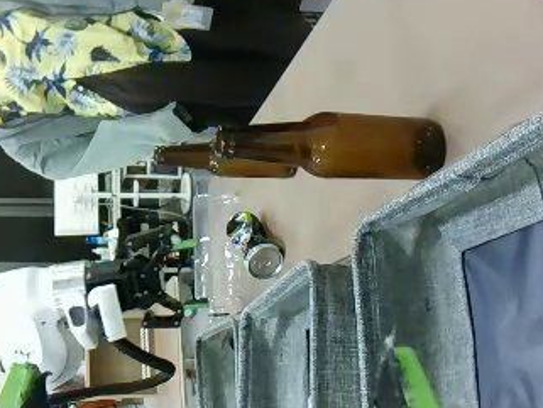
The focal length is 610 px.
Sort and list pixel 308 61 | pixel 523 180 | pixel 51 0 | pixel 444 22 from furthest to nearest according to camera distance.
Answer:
pixel 51 0 → pixel 308 61 → pixel 444 22 → pixel 523 180

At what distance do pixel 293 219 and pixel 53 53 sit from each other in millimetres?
799

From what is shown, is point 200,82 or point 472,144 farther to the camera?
point 200,82

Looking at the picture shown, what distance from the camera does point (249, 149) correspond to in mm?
481

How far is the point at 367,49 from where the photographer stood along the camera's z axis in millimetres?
638

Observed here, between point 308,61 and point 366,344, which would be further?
point 308,61

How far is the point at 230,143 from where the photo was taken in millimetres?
480

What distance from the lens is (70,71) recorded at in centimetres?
132.6

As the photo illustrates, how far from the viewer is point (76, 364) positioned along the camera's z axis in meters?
0.857

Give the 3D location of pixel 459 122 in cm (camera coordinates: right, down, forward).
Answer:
(15.7, -6.7, 49.2)

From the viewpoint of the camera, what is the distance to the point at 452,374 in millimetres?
471

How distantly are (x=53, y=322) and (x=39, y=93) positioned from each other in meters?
0.735

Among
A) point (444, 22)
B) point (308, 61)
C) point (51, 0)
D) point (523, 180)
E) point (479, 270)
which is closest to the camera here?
point (523, 180)

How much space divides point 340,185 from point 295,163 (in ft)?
0.725

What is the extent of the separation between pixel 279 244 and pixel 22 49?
83.7 centimetres

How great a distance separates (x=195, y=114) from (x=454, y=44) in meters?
0.986

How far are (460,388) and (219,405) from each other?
2.200 ft

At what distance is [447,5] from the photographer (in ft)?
1.633

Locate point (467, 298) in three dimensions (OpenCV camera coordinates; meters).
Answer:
(0.157, 0.074, 0.467)

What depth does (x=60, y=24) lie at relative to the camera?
1.302 m

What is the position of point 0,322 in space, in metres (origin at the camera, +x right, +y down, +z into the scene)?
(-0.404, 0.180, 0.845)

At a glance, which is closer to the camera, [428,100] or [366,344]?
[366,344]

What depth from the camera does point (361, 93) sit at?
659mm
